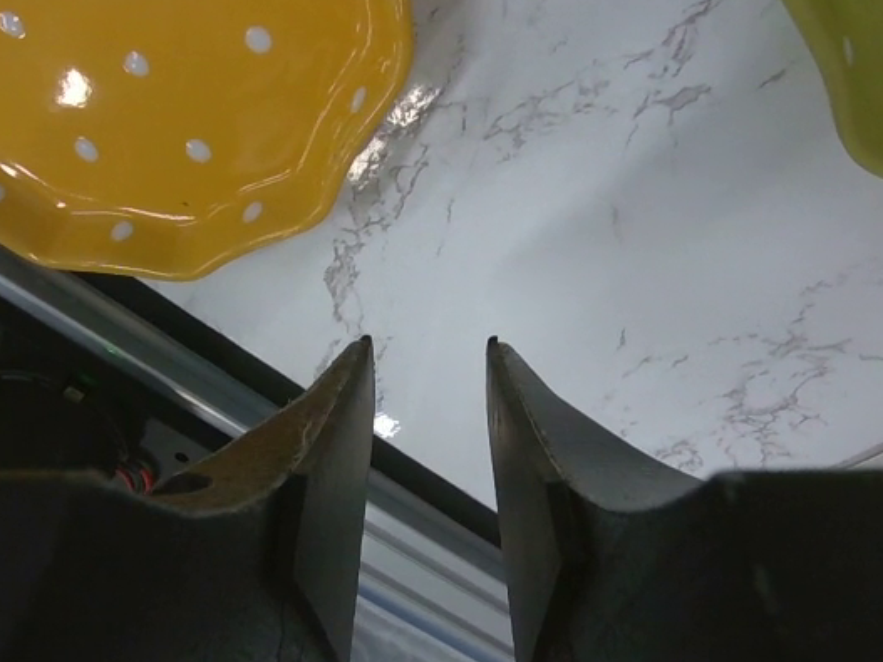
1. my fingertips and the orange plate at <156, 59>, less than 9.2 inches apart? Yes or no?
Yes.
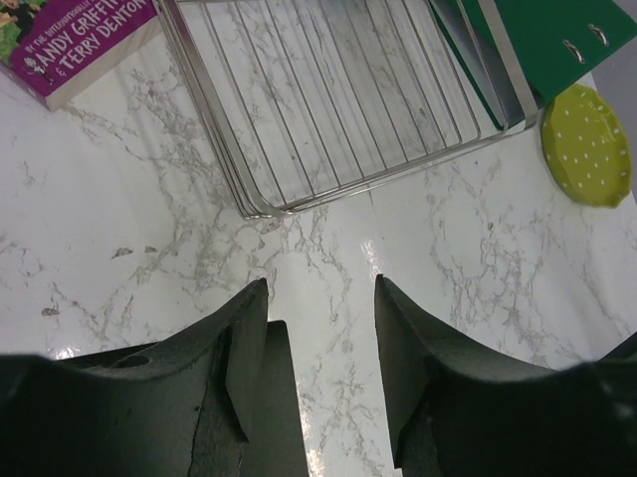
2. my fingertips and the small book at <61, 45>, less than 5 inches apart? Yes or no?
No.
